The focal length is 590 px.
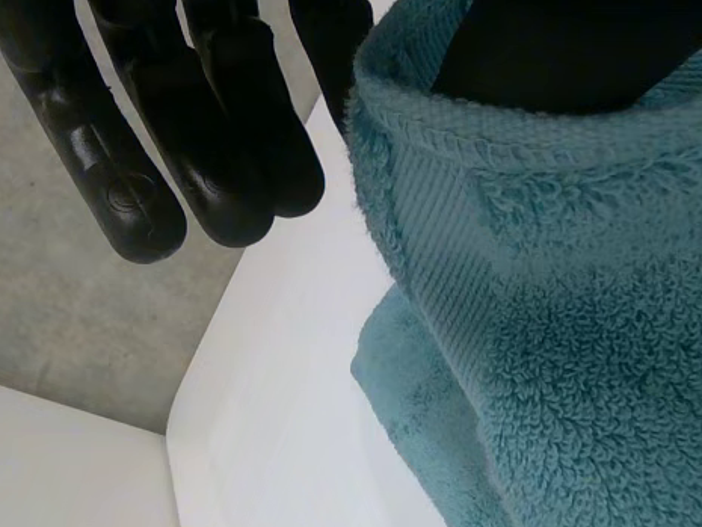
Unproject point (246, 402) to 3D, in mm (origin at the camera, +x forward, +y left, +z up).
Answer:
(466, 83, -110)

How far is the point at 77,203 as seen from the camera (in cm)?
56.1

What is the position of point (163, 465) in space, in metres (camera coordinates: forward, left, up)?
(0.570, 0.184, -0.198)

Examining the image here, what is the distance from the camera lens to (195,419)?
0.552 m

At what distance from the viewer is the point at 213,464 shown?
473 millimetres

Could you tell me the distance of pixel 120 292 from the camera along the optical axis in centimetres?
59.6

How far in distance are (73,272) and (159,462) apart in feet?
0.683

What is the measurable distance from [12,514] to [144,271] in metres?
0.258

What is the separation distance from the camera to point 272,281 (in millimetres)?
524

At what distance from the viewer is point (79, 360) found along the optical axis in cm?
59.7

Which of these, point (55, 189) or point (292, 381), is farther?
point (55, 189)

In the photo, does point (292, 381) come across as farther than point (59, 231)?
No

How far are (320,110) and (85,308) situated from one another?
315 mm

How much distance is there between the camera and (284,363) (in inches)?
17.10

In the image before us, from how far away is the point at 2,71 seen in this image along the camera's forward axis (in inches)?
20.16

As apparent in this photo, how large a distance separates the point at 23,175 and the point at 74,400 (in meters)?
0.239

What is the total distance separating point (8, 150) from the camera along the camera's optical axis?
52.8cm

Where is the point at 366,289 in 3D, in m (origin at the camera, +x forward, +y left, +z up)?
(0.379, -0.009, -0.016)

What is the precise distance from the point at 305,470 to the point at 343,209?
197mm

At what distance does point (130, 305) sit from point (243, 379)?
7.37 inches
